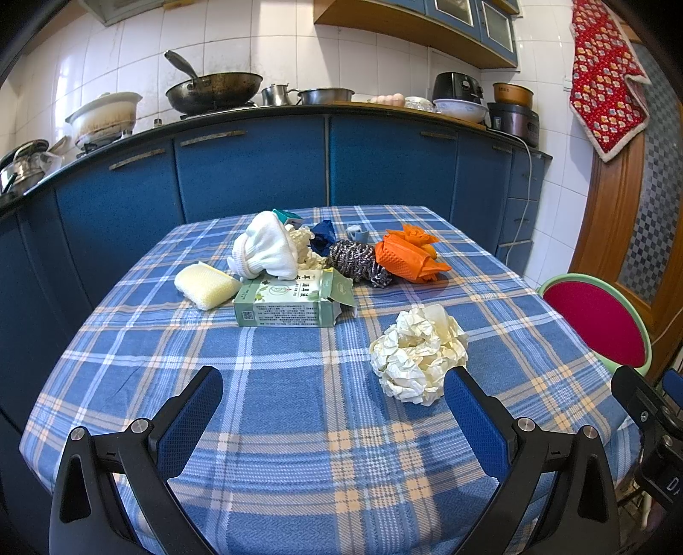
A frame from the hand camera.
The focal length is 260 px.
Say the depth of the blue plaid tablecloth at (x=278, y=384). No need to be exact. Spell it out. Seventeen centimetres.
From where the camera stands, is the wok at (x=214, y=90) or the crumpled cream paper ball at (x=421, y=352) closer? The crumpled cream paper ball.
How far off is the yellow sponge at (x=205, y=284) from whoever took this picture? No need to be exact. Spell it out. Twenty-five centimetres.
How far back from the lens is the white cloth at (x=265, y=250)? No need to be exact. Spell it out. Twenty-two centimetres.
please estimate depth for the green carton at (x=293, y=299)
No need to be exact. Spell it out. Twenty-one centimetres.
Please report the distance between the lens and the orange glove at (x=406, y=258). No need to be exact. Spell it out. Twenty-three centimetres.
